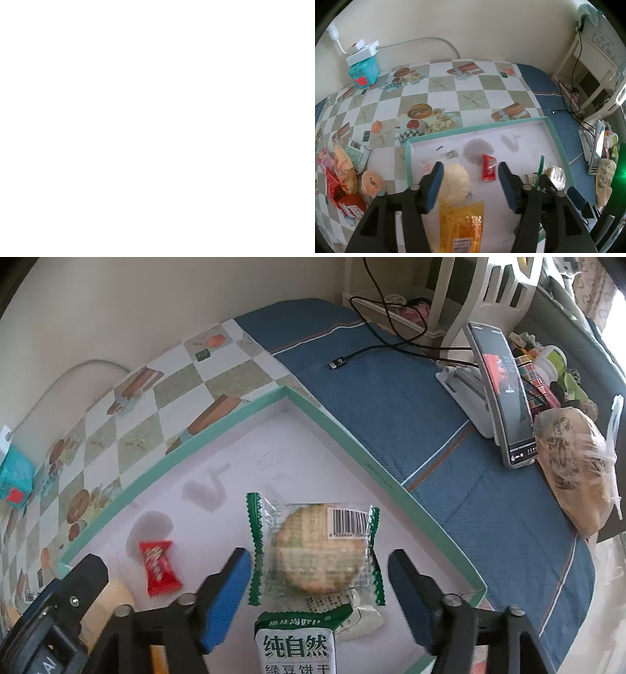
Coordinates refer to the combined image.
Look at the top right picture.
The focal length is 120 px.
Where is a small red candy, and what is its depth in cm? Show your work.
Location: (489, 170)
Opposite edges: (489, 181), (489, 155)
Apparent span = 181 - 155 = 26 px
Real span ~ 4.1 cm
Distance from the camera = focal length * real span / apparent span = 120 * 4.1 / 26 = 18.9 cm
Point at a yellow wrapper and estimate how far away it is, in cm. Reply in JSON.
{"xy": [461, 225], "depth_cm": 10.3}
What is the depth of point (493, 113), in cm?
24.6
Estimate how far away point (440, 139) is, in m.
0.188
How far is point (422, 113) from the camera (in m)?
0.225
